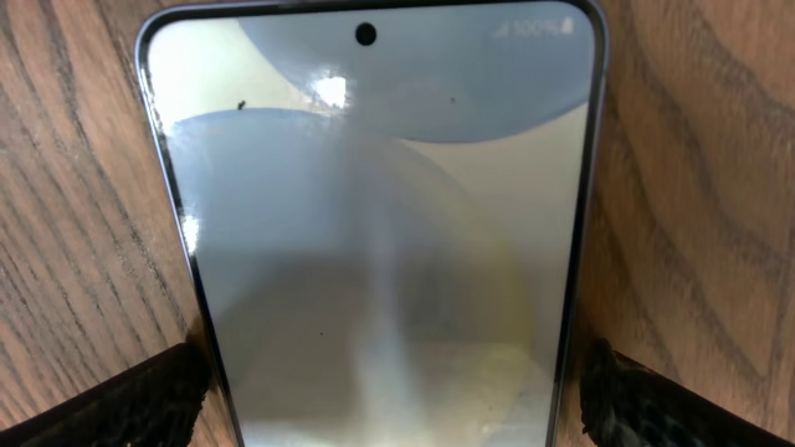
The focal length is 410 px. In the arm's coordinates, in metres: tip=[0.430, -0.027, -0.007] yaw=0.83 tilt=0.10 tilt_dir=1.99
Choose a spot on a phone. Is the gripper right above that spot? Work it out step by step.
Phone: at (374, 128)
Going straight down, the gripper lands at: (394, 367)
Error right in the picture: about -0.004 m
Error up in the picture: about 0.056 m
Picture right, in the arm's axes = (cos(yaw), sin(yaw)) = (cos(0.83), sin(0.83)) = (0.675, 0.738)
Picture up, in the arm's axes = (-sin(yaw), cos(yaw)) = (-0.738, 0.675)
Move = error right * picture right + error up * picture up = -0.004 * (0.675, 0.738) + 0.056 * (-0.738, 0.675) = (-0.044, 0.035) m
New position = tip + move = (0.430, -0.027) + (-0.044, 0.035) = (0.386, 0.008) m
Length of the move = sqrt((-0.044)^2 + 0.035^2) = 0.056 m
Lined up (within 0.02 m)? 0.056 >= 0.02, so no
